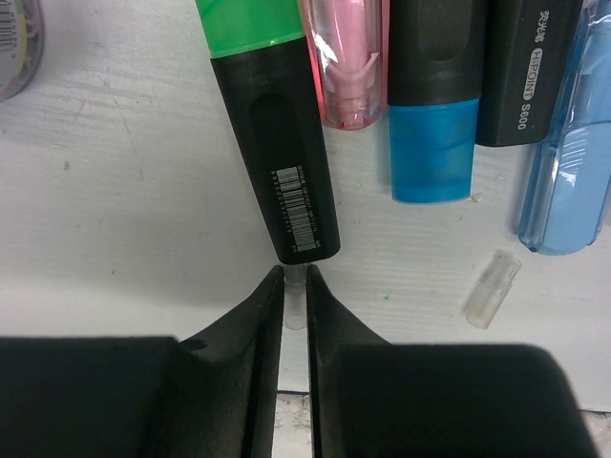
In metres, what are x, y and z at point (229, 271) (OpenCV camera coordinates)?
(-0.032, 0.016, 0.147)

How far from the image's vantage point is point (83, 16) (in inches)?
4.11

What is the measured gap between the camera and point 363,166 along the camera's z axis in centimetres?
12.9

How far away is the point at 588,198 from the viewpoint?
0.126 meters

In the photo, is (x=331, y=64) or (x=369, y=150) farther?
(x=369, y=150)

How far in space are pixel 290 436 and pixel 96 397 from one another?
0.185 m

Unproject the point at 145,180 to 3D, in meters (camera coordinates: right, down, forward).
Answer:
(-0.057, -0.018, 0.128)

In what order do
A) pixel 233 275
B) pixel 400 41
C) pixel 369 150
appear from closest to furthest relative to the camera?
pixel 400 41 < pixel 369 150 < pixel 233 275

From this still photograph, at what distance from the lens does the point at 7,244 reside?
0.452 feet

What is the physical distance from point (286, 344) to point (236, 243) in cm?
5.6

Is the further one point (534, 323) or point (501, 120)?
point (534, 323)

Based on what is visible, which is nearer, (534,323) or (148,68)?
(148,68)

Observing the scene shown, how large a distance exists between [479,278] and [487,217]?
0.028m

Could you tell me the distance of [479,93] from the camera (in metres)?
0.108

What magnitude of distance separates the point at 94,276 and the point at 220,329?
89 mm

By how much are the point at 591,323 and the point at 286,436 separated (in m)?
0.156

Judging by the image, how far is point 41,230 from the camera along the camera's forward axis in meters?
0.136

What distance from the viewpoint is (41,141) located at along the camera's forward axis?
0.120 meters

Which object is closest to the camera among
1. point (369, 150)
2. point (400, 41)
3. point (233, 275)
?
point (400, 41)

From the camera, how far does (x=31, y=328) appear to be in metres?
0.157

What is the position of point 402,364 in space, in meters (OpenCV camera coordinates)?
(0.008, 0.012, 0.035)

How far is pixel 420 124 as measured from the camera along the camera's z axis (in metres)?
0.110

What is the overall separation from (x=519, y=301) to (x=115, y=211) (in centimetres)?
16.8
